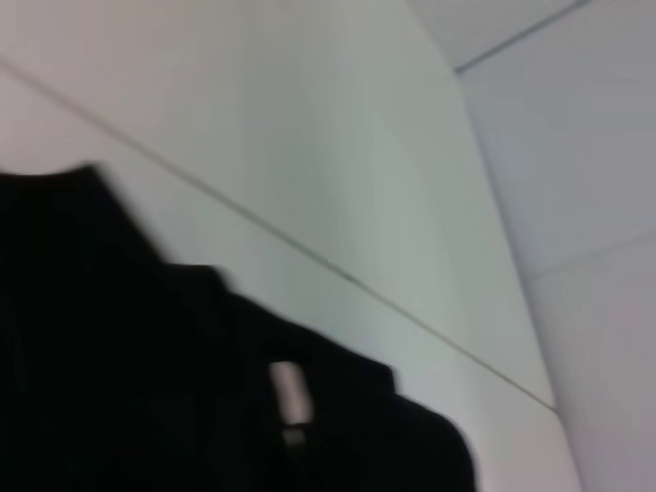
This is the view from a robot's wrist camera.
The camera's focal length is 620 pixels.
Query: what depth is pixel <427, 28> at
Answer in a sentence.
Result: The range from the camera to pixel <427, 28> is 95.2 centimeters.
Query: what depth is pixel <164, 54> at
Answer in a sentence.
Result: The range from the camera to pixel <164, 54> is 34.7 centimeters.
Query: what depth is pixel <438, 219> at
Answer in a sentence.
Result: The range from the camera to pixel <438, 219> is 65.1 centimeters.
Query: what depth is pixel <116, 23> at
Answer in a sentence.
Result: The range from the camera to pixel <116, 23> is 32.2 centimeters.
